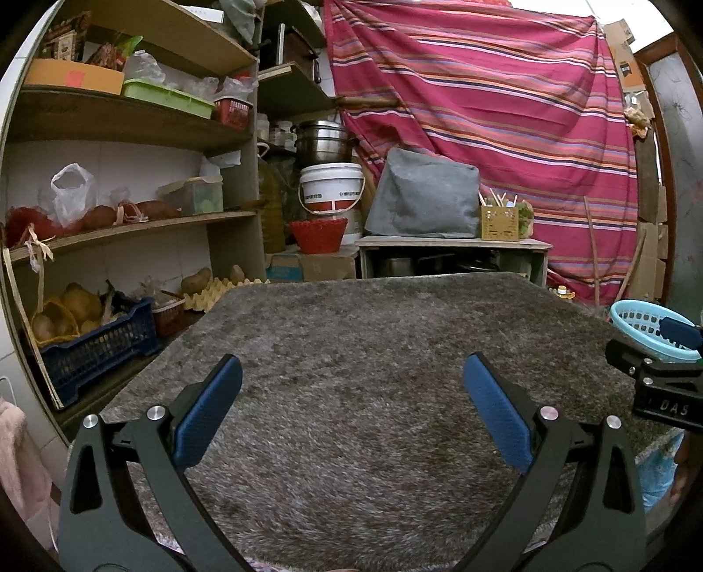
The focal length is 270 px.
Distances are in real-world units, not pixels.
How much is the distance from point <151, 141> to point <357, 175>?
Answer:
88 cm
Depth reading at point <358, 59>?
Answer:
112 cm
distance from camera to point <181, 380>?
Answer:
27 cm
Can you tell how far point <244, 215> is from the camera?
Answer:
87 cm
